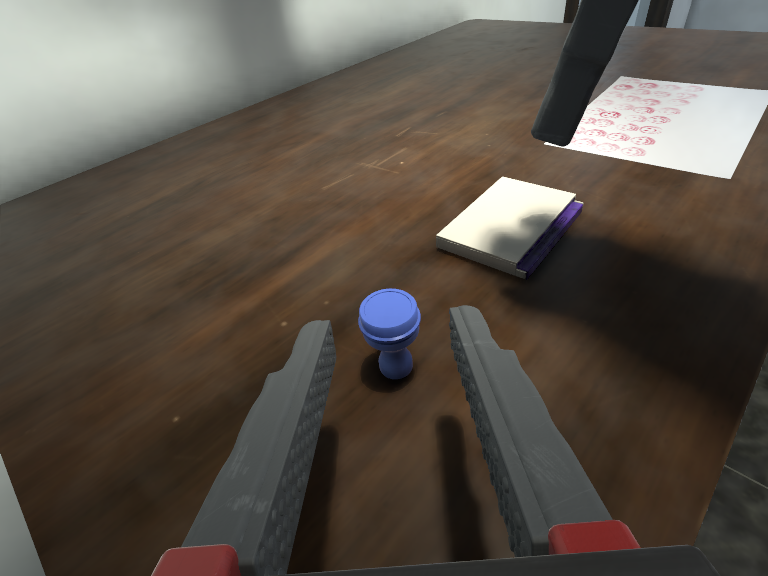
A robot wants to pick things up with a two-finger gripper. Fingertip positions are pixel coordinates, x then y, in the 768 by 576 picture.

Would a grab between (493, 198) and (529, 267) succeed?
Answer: No

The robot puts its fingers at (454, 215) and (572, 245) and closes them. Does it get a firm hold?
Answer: Yes

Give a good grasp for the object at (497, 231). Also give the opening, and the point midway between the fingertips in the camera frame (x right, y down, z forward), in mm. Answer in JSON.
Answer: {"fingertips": [[458, 211], [574, 246]], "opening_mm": 89, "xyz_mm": [91, -43, 309]}

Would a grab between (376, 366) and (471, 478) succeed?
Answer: No

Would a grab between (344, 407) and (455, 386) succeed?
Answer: No

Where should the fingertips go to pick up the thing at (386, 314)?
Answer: [[343, 359], [444, 344]]

